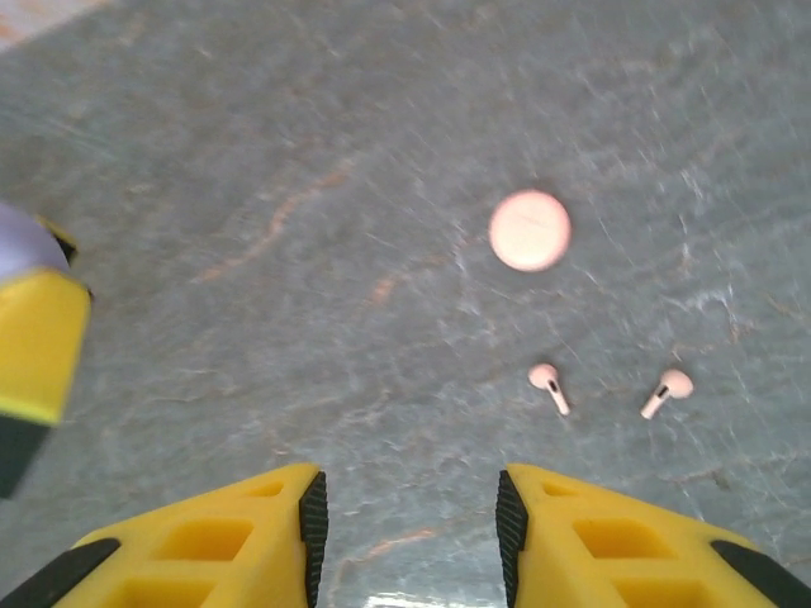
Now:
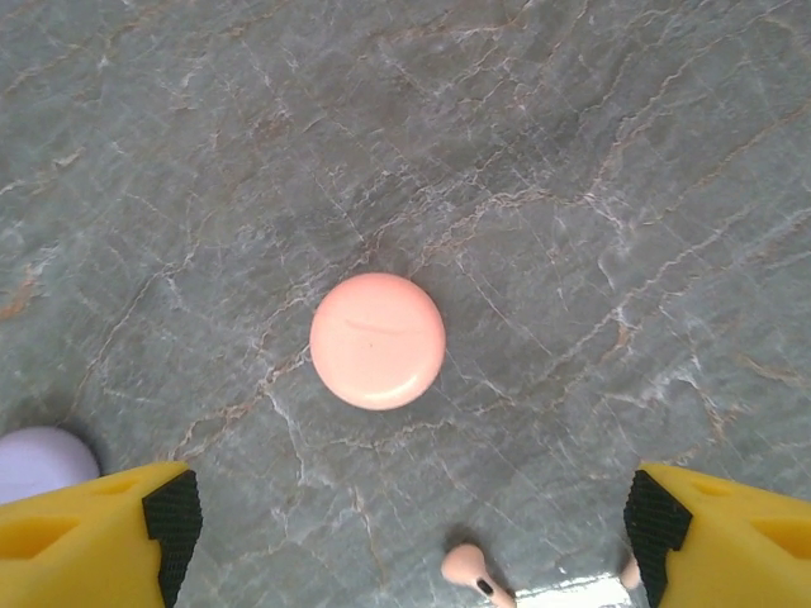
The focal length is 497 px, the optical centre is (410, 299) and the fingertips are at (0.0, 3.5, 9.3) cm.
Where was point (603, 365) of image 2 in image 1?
[666, 278]
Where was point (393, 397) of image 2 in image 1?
[529, 264]
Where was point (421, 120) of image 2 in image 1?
[590, 112]
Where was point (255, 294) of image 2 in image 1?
[463, 195]
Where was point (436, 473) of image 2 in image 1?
[542, 321]
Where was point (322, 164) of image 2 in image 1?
[522, 128]
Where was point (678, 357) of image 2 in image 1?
[718, 284]
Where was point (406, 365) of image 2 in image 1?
[542, 244]
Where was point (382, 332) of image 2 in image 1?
[534, 222]
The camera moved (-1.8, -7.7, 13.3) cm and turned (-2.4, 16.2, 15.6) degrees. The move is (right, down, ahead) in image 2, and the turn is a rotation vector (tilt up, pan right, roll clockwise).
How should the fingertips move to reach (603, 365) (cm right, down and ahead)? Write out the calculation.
In image 1: (666, 278)
Lens distortion: small
Without the rotation = (666, 278) rotated by (2.4, -16.2, -15.6) degrees = (493, 216)
Parallax in y = 216 - 365 = -149 px
Pixels from centre = 216 - 299 = -83 px
Depth = (focal length * move down - pixels from centre * move ahead) / parallax = (497 * (-7.7) - (-83) * 13.3) / (-149) = (-3826.9 - (-1103.9)) / (-149) = -2723 / (-149) = 18.3 cm
Right of the camera = (x - centre x) * depth / focal length = (603 - 410) * 18.3 / 497 = 7.1 cm
Down from the camera = (y - centre y) * depth / focal length = (365 - 299) * 18.3 / 497 = 2.4 cm
Offset = (right, down, depth) - fingertips = (7.1, 2.4, 18.3) - (0.0, 3.5, 9.3) = (7.1, -1.1, 9.0) cm
Between the fingers? no
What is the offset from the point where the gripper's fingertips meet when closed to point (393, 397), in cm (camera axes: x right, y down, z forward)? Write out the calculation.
In image 1: (529, 264)
Lens distortion: small
Without the rotation = (529, 264) rotated by (2.4, -16.2, -15.6) degrees = (372, 233)
Parallax in y = 233 - 397 = -164 px
Pixels from centre = 233 - 299 = -66 px
Depth = (focal length * move down - pixels from centre * move ahead) / parallax = (497 * (-7.7) - (-66) * 13.3) / (-164) = (-3826.9 - (-877.8)) / (-164) = -2949.1 / (-164) = 18.0 cm
Right of the camera = (x - centre x) * depth / focal length = (393 - 410) * 18.0 / 497 = -0.6 cm
Down from the camera = (y - centre y) * depth / focal length = (397 - 299) * 18.0 / 497 = 3.5 cm
Offset = (right, down, depth) - fingertips = (-0.6, 3.5, 18.0) - (0.0, 3.5, 9.3) = (-0.6, 0.0, 8.7) cm
Between the fingers? no
